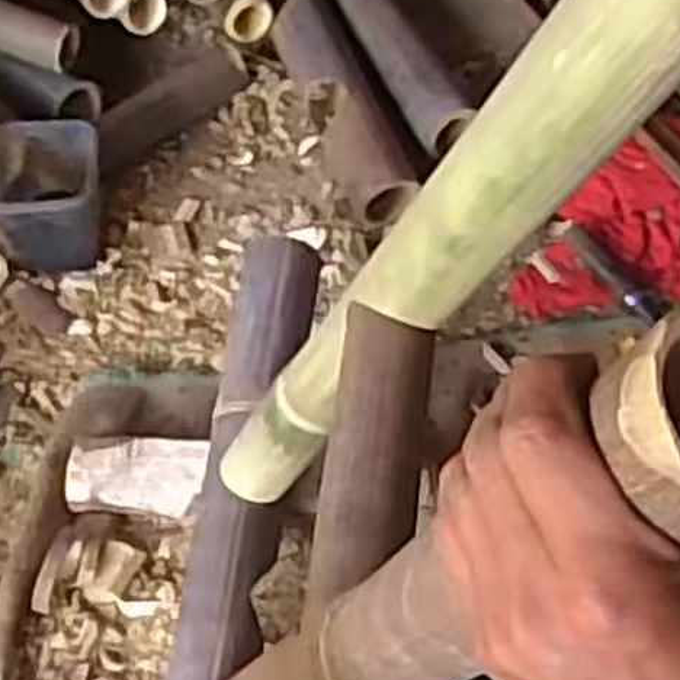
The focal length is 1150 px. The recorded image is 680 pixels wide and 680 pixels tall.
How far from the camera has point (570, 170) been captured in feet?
1.657

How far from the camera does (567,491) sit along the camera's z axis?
0.989 ft

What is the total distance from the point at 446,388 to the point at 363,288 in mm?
429

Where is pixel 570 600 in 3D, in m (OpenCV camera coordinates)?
(0.060, 0.068, 0.297)

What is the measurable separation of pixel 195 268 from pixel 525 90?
0.745 meters

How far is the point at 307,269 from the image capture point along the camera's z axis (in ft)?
3.327

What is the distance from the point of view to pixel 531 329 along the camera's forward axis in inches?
43.27

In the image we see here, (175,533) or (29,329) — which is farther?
(29,329)

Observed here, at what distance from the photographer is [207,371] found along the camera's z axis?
111.7 cm

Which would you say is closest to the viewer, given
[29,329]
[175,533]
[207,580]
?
[207,580]

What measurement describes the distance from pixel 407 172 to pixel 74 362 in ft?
1.248

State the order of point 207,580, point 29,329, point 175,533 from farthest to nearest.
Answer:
point 29,329 → point 175,533 → point 207,580

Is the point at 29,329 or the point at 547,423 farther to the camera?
the point at 29,329

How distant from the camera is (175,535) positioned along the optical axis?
1.004 metres

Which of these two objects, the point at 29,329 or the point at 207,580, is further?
the point at 29,329

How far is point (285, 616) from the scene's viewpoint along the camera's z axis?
3.158 feet

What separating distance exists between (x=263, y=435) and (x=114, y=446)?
0.223 meters

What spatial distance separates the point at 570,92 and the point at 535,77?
21 mm

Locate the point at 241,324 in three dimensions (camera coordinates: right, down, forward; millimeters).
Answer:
(-83, -13, 981)

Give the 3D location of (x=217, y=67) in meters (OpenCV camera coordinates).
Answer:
(-0.139, -0.310, 1.312)

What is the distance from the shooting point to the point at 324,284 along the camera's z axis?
118.0 centimetres

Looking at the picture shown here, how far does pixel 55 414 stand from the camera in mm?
1098

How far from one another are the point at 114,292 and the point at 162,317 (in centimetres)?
6.0
